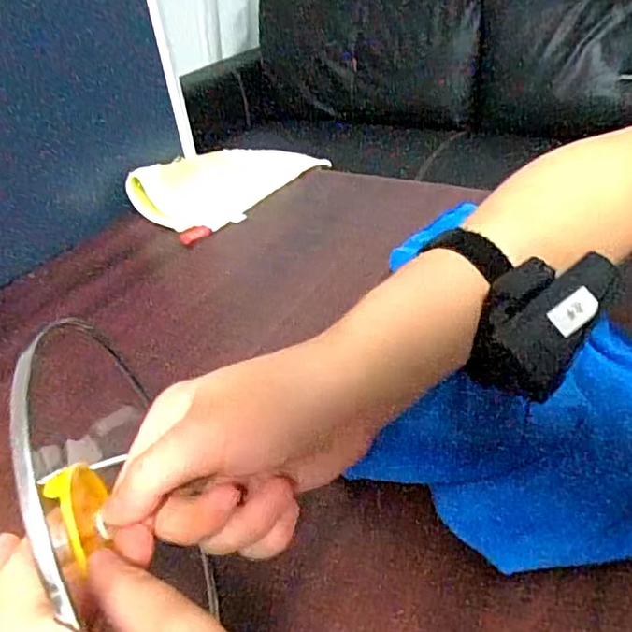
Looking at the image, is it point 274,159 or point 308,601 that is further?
point 274,159

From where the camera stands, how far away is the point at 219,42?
7.695 feet

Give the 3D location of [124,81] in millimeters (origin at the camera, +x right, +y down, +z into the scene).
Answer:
(-212, -260, 658)

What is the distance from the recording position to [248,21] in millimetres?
2287

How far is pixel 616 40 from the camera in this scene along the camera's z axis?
5.278 ft

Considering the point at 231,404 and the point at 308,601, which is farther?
the point at 308,601

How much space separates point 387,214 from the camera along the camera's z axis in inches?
24.54

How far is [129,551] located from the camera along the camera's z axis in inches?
8.76

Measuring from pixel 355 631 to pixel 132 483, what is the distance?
12.7cm

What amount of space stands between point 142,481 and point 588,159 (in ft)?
0.902

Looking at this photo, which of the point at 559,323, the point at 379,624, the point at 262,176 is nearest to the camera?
the point at 559,323

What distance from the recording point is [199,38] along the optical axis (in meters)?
2.294

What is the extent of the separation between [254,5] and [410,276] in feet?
7.724

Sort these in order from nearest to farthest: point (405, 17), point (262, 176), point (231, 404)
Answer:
point (231, 404) → point (262, 176) → point (405, 17)

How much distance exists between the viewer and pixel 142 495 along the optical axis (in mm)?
226

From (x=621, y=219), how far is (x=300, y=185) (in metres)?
0.450

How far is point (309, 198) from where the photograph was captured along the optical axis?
672 millimetres

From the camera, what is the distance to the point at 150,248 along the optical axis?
61.4cm

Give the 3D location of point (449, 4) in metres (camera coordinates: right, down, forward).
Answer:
(0.427, -0.999, 1.898)

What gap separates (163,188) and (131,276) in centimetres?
13.9

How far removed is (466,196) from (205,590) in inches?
19.42

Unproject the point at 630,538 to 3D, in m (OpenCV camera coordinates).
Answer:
(0.148, 0.105, 0.279)

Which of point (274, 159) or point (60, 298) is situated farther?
point (274, 159)
